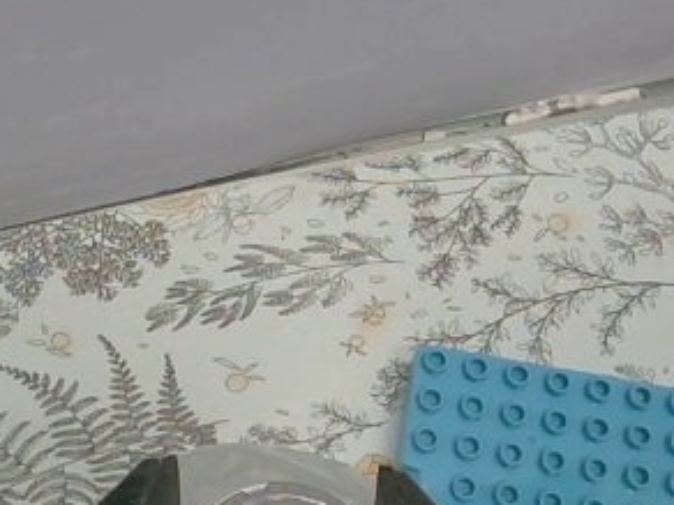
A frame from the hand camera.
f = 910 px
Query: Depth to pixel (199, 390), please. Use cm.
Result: About 35.4 centimetres
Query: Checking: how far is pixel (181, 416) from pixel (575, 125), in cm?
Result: About 22.8 centimetres
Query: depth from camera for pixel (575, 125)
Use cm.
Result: About 43.7 centimetres
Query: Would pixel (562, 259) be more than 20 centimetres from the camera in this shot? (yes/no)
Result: Yes
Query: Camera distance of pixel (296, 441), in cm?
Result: About 34.8 centimetres
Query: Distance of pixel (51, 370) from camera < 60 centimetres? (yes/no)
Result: Yes
